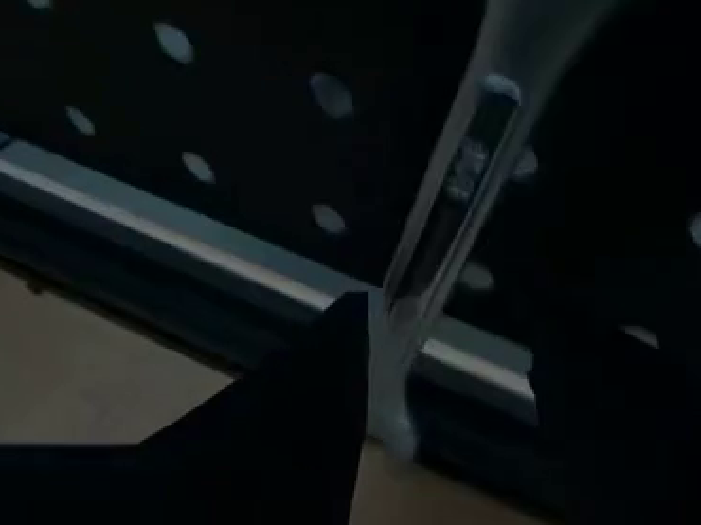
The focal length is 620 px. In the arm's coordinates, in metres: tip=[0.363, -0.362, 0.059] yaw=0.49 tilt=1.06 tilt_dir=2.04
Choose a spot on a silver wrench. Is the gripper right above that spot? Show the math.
Silver wrench: at (461, 188)
Going straight down, the gripper lands at: (425, 417)
Gap right in the image ≈ 0.002 m
Gap up in the image ≈ 0.016 m
Image right, in the arm's axes = (cos(yaw), sin(yaw)) = (cos(0.49), sin(0.49)) = (0.882, 0.471)
Image up, in the arm's axes = (-sin(yaw), cos(yaw)) = (-0.471, 0.882)
Move = gap right · image right + gap up · image up = 0.002 · (0.882, 0.471) + 0.016 · (-0.471, 0.882) = (-0.006, 0.015) m
Goal = tip + move = (0.363, -0.362) + (-0.006, 0.015) = (0.357, -0.347) m
Distance to move = √((-0.006)² + 0.015²) = 0.016 m
Lined up (within 0.02 m)? 0.016 < 0.02, so yes
